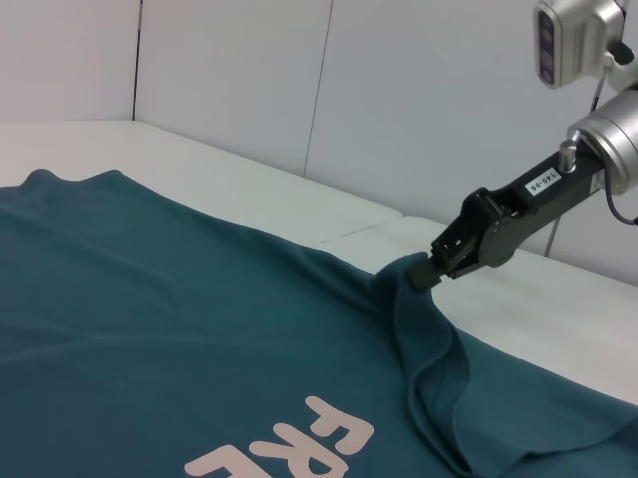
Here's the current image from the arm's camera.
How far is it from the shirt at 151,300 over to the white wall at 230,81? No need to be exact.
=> 625 millimetres
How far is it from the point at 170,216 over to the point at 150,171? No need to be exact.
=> 209 millimetres
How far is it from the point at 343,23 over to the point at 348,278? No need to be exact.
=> 489 millimetres
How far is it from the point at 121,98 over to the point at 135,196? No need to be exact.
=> 481 millimetres
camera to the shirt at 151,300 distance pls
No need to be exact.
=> 456 millimetres
